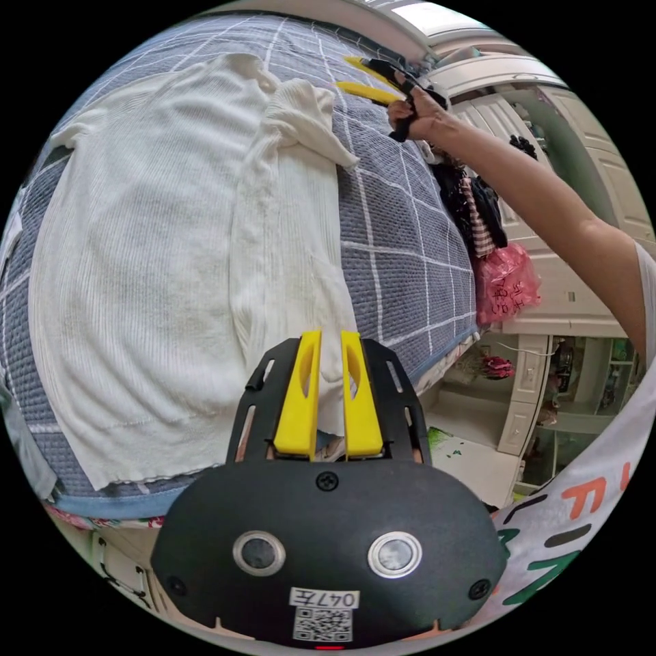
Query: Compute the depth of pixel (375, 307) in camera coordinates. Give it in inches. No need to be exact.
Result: 12 in
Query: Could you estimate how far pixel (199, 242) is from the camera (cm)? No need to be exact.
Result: 14 cm
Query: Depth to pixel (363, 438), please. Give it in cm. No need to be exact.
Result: 6 cm
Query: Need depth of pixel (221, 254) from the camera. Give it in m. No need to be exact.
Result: 0.16 m
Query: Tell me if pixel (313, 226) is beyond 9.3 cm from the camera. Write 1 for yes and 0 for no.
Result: 1
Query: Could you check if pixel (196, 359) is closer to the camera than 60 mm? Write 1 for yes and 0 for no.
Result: 0
